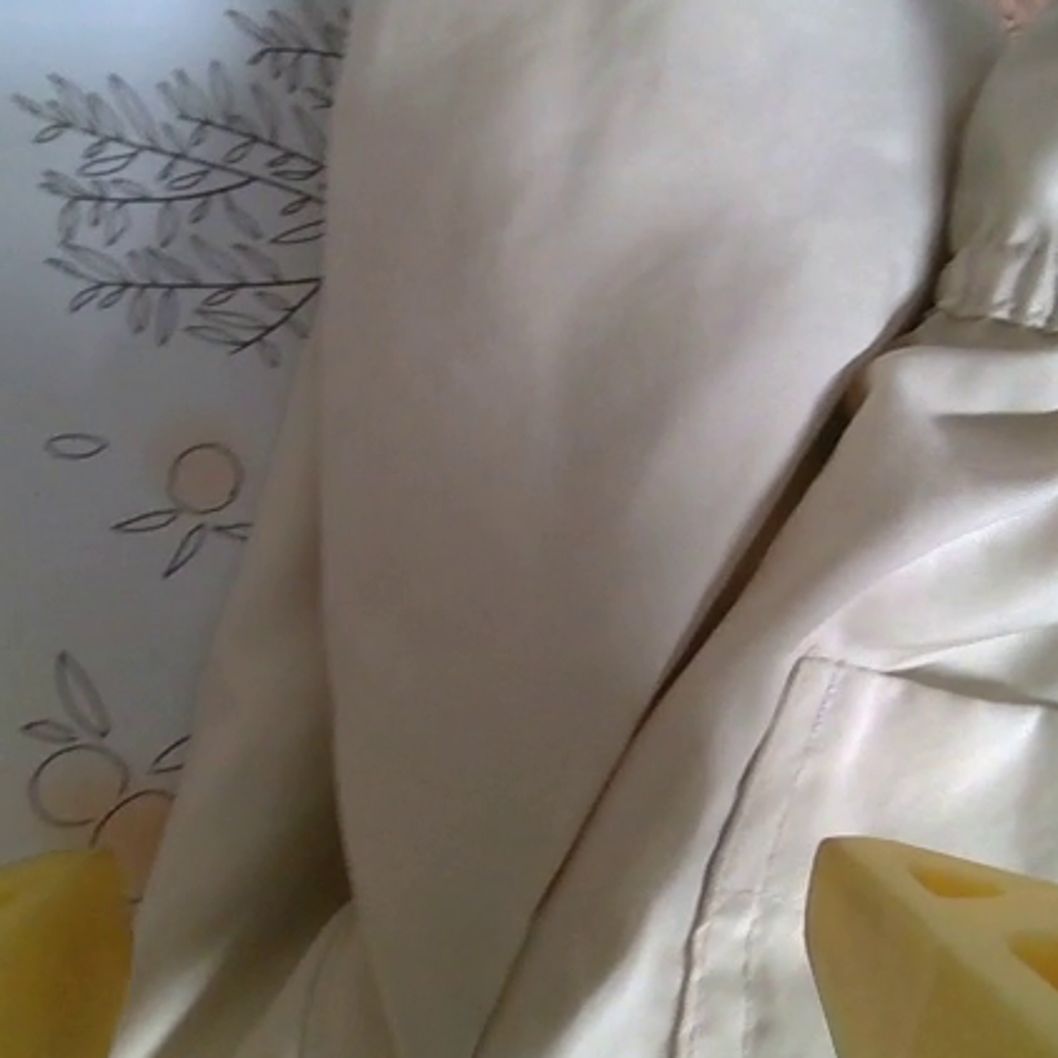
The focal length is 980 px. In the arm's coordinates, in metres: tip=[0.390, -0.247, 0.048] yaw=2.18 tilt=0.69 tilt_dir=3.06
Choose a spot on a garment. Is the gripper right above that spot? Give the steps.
Garment: at (510, 798)
Going straight down, the gripper lands at: (451, 878)
Offset right in the picture ≈ 0.006 m
Offset up in the picture ≈ 0.008 m
Picture right, in the arm's axes = (cos(yaw), sin(yaw)) = (cos(2.18), sin(2.18)) = (-0.572, 0.820)
Picture up, in the arm's axes = (-sin(yaw), cos(yaw)) = (-0.820, -0.572)
Move = offset right * picture right + offset up * picture up = 0.006 * (-0.572, 0.820) + 0.008 * (-0.820, -0.572) = (-0.010, 0.000) m
Target = tip + move = (0.390, -0.247) + (-0.010, 0.000) = (0.380, -0.247) m
Length of the move = sqrt((-0.010)^2 + 0.000^2) = 0.010 m
Lined up (within 0.02 m)? 0.010 < 0.02, so yes
